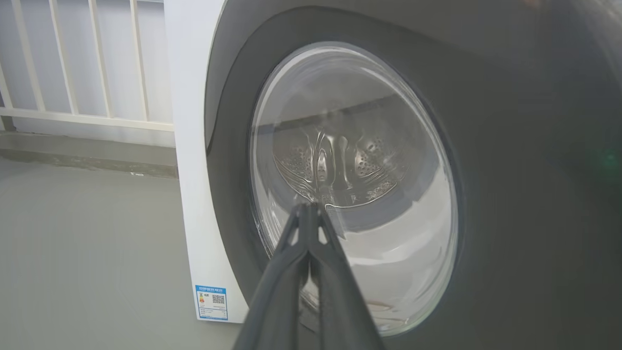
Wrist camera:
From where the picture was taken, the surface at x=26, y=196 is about 97.6 centimeters away.
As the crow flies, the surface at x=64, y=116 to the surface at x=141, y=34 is 55.0 centimeters.
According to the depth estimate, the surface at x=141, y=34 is 101.2 centimeters from the camera.
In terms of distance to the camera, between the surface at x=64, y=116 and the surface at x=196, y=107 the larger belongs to the surface at x=64, y=116.
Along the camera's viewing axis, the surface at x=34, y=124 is 123.3 centimeters out.
